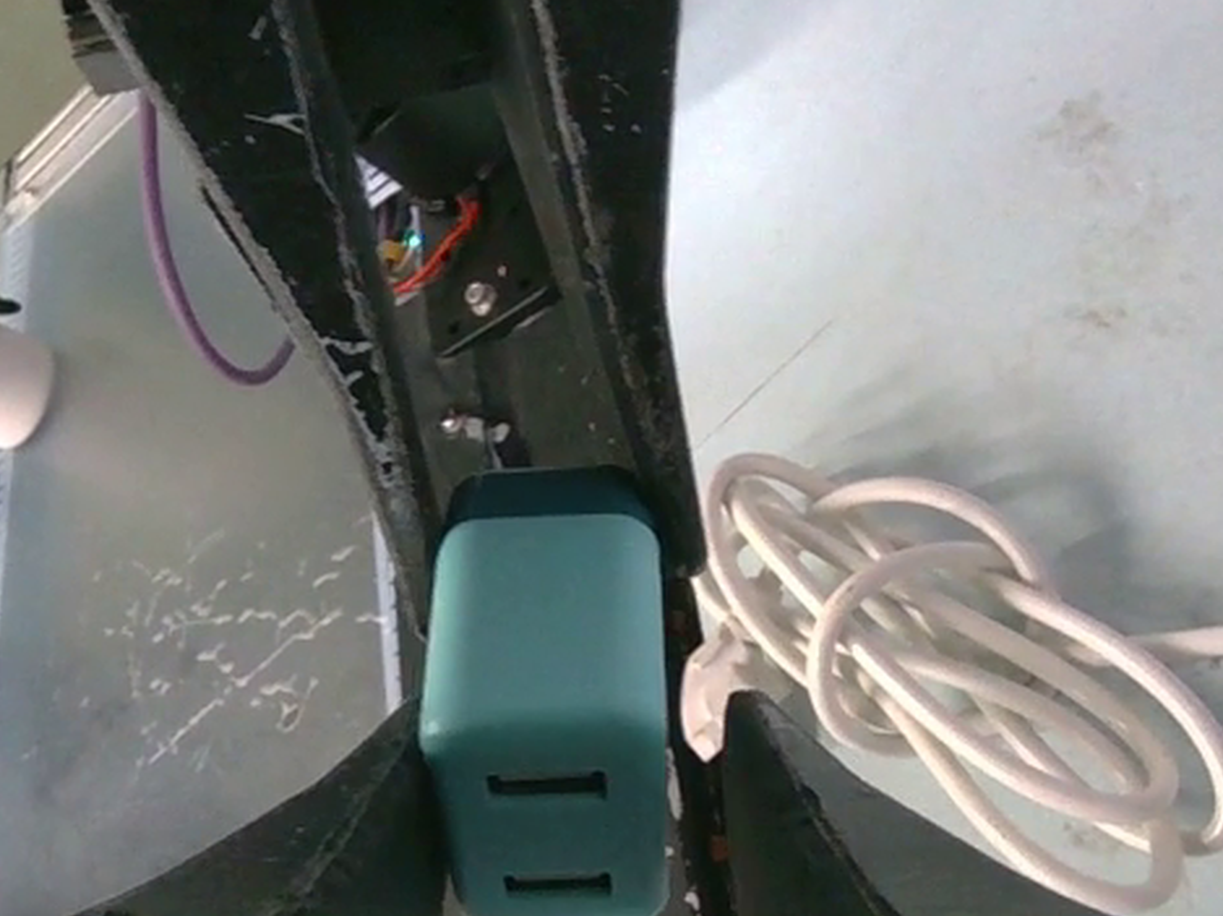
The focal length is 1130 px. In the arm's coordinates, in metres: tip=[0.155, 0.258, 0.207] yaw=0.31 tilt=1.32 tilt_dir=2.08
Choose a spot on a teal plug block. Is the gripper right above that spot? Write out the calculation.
Teal plug block: pixel (546, 611)
Spot straight below the gripper: (1042, 856)
Gap right in the image ~ 0.014 m, after correcting for the viewing angle (in raw pixels, the point is left of the landing spot)
Gap up in the image ~ 0.003 m
Image right, in the arm's axes = (cos(yaw), sin(yaw)) = (cos(0.31), sin(0.31)) = (0.952, 0.305)
Image up, in the arm's axes = (-sin(yaw), cos(yaw)) = (-0.305, 0.952)
Move = gap right * image right + gap up * image up = 0.014 * (0.952, 0.305) + 0.003 * (-0.305, 0.952) = (0.012, 0.007) m
New position = tip + move = (0.155, 0.258) + (0.012, 0.007) = (0.167, 0.265) m
Length of the move = sqrt(0.012**2 + 0.007**2) = 0.014 m
Lined up (within 0.02 m)? 0.014 < 0.02, so yes
